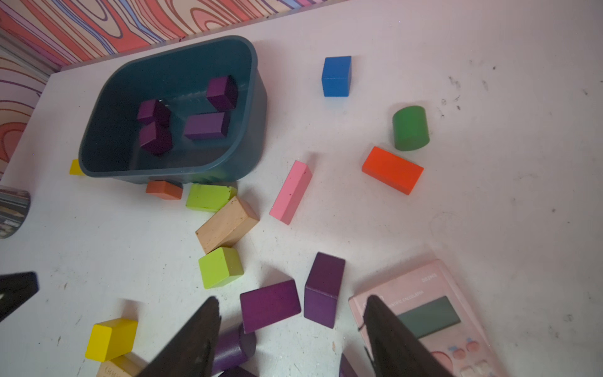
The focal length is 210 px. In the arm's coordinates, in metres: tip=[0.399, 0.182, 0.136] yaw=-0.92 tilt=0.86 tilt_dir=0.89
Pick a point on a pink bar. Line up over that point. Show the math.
Pink bar: at (290, 197)
Going straight down, the gripper lands at: (322, 293)
Error right in the image ≈ -0.028 m
Error up in the image ≈ 0.083 m
Image right, in the arm's axes = (cos(yaw), sin(yaw)) = (cos(-0.92), sin(-0.92)) = (0.606, -0.796)
Image up, in the arm's axes = (-sin(yaw), cos(yaw)) = (0.796, 0.606)
Move = error right × image right + error up × image up = -0.028 × (0.606, -0.796) + 0.083 × (0.796, 0.606) = (0.049, 0.073) m
Goal = tip + move = (0.399, 0.182) + (0.049, 0.073) = (0.448, 0.255) m
Distance to move = √(0.049² + 0.073²) = 0.088 m
Lined up before the move (within 0.02 m)? 0.088 ≥ 0.02, so no
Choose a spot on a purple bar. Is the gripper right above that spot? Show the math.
Purple bar: at (268, 304)
Going straight down, the gripper lands at: (322, 293)
Error right in the image ≈ -0.050 m
Error up in the image ≈ -0.010 m
Image right, in the arm's axes = (cos(yaw), sin(yaw)) = (cos(-0.92), sin(-0.92)) = (0.606, -0.796)
Image up, in the arm's axes = (-sin(yaw), cos(yaw)) = (0.796, 0.606)
Move = error right × image right + error up × image up = -0.050 × (0.606, -0.796) + (-0.010) × (0.796, 0.606) = (-0.038, 0.034) m
Goal = tip + move = (0.399, 0.182) + (-0.038, 0.034) = (0.361, 0.216) m
Distance to move = √((-0.038)² + 0.034²) = 0.051 m
Lined up (within 0.02 m)? 0.051 ≥ 0.02, so no
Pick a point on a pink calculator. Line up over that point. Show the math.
Pink calculator: at (424, 297)
Going straight down, the gripper lands at: (322, 293)
Error right in the image ≈ 0.081 m
Error up in the image ≈ -0.001 m
Image right, in the arm's axes = (cos(yaw), sin(yaw)) = (cos(-0.92), sin(-0.92)) = (0.606, -0.796)
Image up, in the arm's axes = (-sin(yaw), cos(yaw)) = (0.796, 0.606)
Move = error right × image right + error up × image up = 0.081 × (0.606, -0.796) + (-0.001) × (0.796, 0.606) = (0.048, -0.065) m
Goal = tip + move = (0.399, 0.182) + (0.048, -0.065) = (0.447, 0.117) m
Distance to move = √(0.048² + (-0.065)²) = 0.081 m
Lined up before the move (within 0.02 m)? 0.081 ≥ 0.02, so no
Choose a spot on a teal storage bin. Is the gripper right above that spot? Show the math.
Teal storage bin: at (170, 76)
Going straight down, the gripper lands at: (322, 293)
Error right in the image ≈ -0.210 m
Error up in the image ≈ 0.268 m
Image right, in the arm's axes = (cos(yaw), sin(yaw)) = (cos(-0.92), sin(-0.92)) = (0.606, -0.796)
Image up, in the arm's axes = (-sin(yaw), cos(yaw)) = (0.796, 0.606)
Move = error right × image right + error up × image up = -0.210 × (0.606, -0.796) + 0.268 × (0.796, 0.606) = (0.086, 0.330) m
Goal = tip + move = (0.399, 0.182) + (0.086, 0.330) = (0.485, 0.512) m
Distance to move = √(0.086² + 0.330²) = 0.341 m
Lined up (within 0.02 m)? 0.341 ≥ 0.02, so no
